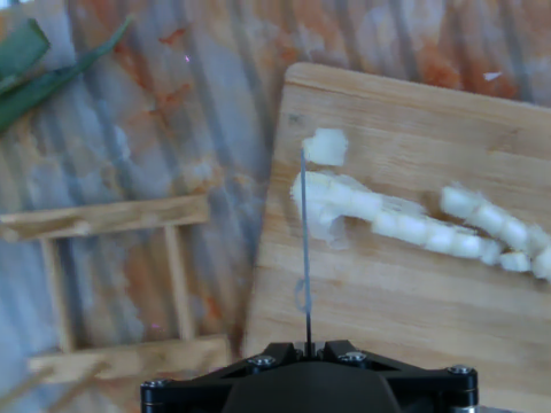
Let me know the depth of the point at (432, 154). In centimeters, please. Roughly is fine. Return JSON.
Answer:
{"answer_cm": 39}
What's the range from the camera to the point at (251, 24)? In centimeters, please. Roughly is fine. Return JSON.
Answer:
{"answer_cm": 41}
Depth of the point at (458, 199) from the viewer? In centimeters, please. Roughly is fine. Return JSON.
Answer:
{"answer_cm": 38}
